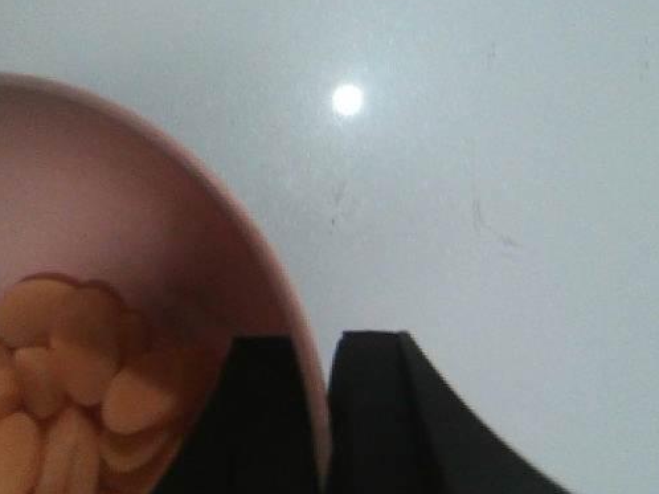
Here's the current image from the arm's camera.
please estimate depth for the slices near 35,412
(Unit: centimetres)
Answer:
The range from the camera to the slices near 35,412 is 15.2 centimetres.
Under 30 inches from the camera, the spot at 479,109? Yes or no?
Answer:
Yes
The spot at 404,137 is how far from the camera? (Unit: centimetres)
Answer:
Relative to the camera, the spot at 404,137 sits at a depth of 35.2 centimetres.
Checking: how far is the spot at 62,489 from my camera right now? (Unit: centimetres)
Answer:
Seen from the camera, the spot at 62,489 lies at a depth of 14.9 centimetres.
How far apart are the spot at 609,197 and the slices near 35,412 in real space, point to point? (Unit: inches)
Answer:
In the real scene, the spot at 609,197 and the slices near 35,412 are separated by 11.9 inches, point to point.
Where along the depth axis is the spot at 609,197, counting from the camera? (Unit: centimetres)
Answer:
From the viewpoint of this photo, the spot at 609,197 is 35.4 centimetres away.
